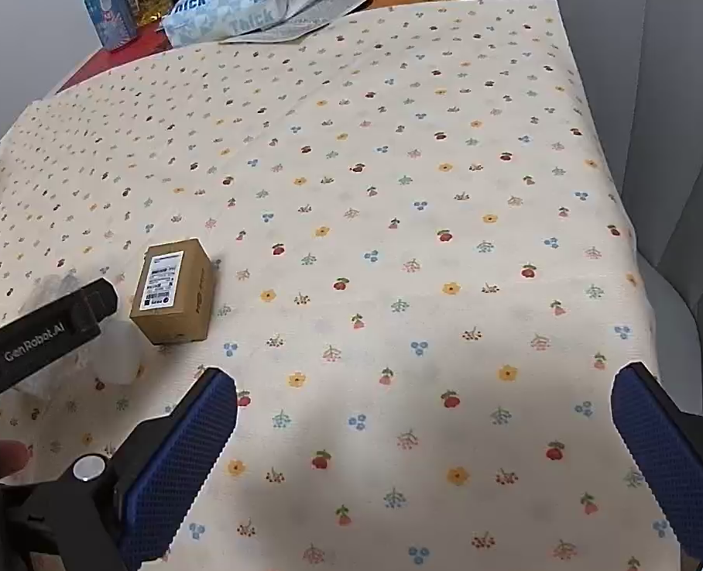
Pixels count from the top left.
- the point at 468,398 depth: 181 mm
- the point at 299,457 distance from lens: 182 mm
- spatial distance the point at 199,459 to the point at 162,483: 17 mm
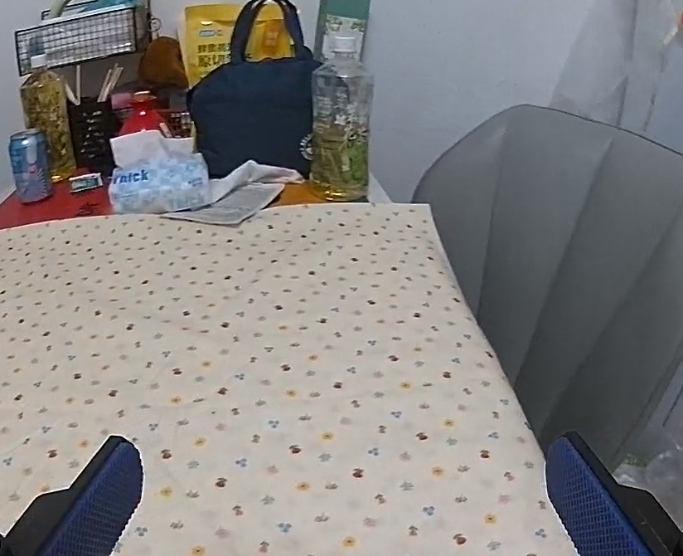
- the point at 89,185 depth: 768 mm
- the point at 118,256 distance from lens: 559 mm
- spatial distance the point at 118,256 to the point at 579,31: 1133 mm
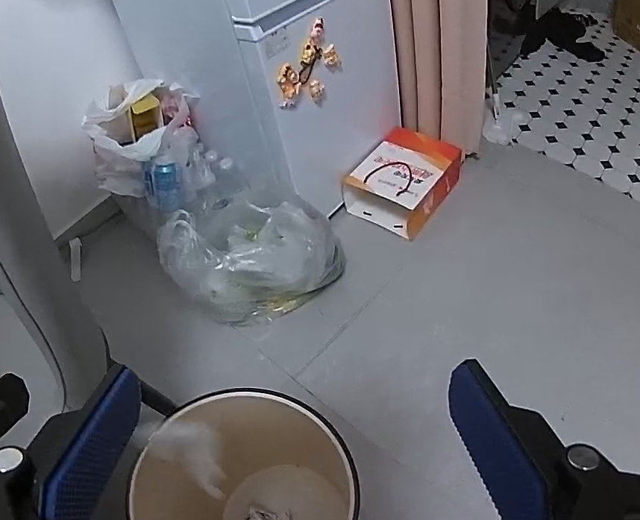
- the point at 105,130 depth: 1011 mm
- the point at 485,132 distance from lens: 1322 mm
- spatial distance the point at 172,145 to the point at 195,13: 304 mm
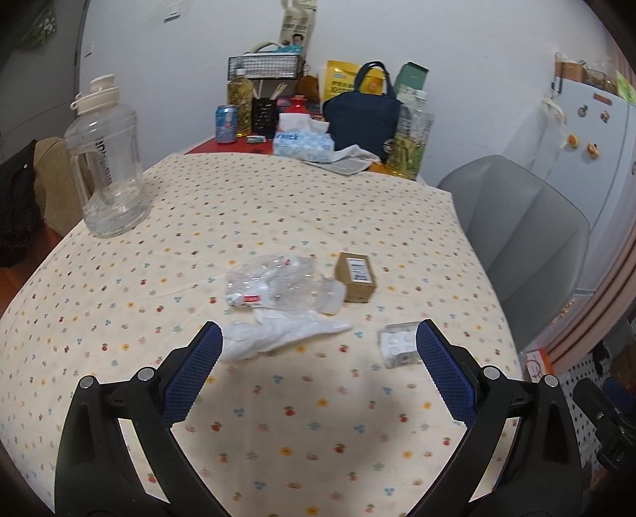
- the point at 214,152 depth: 562 mm
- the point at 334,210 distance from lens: 376 mm
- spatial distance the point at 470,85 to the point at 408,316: 1020 mm
